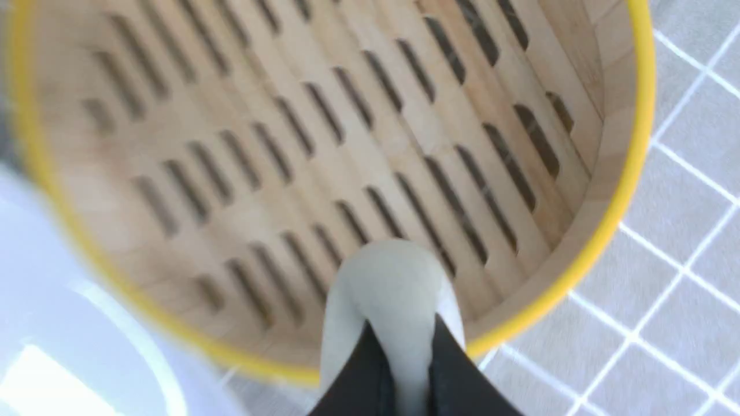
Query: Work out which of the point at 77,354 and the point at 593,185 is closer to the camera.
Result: The point at 593,185
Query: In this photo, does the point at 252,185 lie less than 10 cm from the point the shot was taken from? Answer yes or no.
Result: No
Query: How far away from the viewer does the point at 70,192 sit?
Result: 19.9 cm
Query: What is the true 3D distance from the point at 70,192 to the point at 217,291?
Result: 6.8 cm
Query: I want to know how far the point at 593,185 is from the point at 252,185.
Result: 14.1 cm
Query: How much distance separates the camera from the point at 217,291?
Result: 22.6 cm
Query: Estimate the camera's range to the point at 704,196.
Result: 24.8 cm
